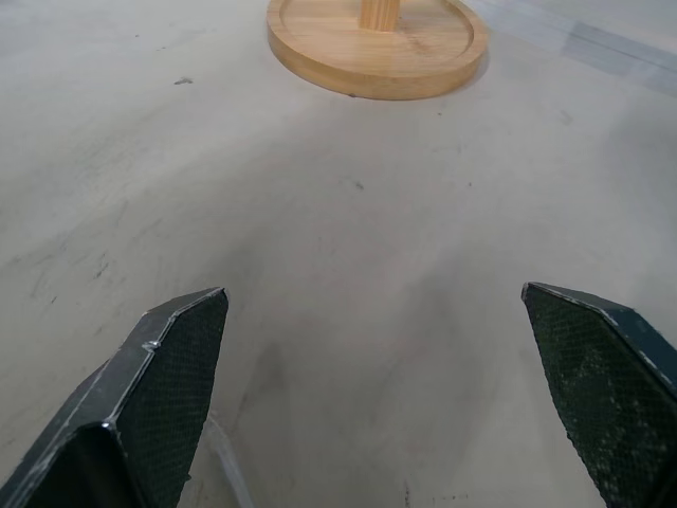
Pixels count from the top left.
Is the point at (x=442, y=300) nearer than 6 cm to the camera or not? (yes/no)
no

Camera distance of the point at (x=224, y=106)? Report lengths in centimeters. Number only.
18.7

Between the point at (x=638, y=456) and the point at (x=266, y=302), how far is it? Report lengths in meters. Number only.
0.094

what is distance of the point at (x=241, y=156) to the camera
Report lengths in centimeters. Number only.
16.7

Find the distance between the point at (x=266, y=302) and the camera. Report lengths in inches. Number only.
5.0

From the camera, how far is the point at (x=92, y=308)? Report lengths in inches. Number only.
4.8

